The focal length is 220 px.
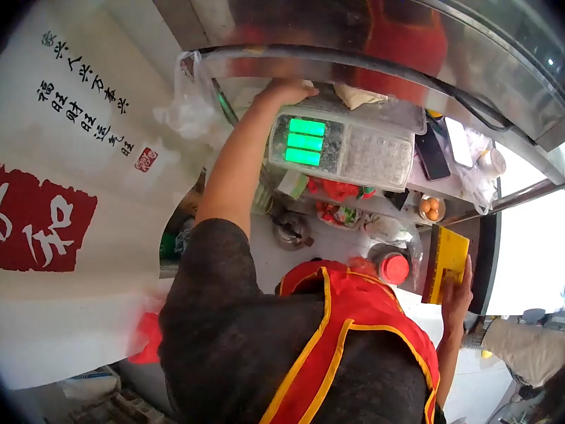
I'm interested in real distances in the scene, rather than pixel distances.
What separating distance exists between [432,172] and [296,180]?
0.472 metres

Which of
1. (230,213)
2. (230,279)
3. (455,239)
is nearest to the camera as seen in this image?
(230,279)

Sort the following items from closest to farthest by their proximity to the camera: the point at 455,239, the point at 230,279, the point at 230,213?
the point at 230,279
the point at 230,213
the point at 455,239

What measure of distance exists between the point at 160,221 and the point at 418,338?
0.917 metres

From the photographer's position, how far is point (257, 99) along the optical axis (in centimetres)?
33.3

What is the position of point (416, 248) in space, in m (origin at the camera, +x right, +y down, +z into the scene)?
(0.629, 0.168, 0.871)

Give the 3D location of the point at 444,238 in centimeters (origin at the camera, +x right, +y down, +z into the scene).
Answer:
(37.4, 6.1, 39.7)

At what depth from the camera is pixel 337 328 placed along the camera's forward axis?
0.197 m

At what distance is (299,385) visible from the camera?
0.443ft

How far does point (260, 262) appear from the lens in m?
1.343

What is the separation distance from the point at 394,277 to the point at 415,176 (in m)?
0.702

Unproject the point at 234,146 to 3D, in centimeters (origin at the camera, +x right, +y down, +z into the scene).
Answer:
(-7.1, -9.6, 30.3)

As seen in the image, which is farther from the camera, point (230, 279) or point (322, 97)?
point (322, 97)

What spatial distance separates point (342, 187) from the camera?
0.798 meters

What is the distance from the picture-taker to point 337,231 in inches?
48.62

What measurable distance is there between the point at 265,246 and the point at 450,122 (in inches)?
44.58

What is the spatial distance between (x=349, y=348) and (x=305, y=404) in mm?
81

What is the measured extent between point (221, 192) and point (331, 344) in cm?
23.6

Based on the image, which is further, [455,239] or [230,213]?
[455,239]

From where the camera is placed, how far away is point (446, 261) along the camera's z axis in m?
0.376

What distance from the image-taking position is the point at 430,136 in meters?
0.444

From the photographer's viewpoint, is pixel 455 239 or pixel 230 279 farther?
pixel 455 239

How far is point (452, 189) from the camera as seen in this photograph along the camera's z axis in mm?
429
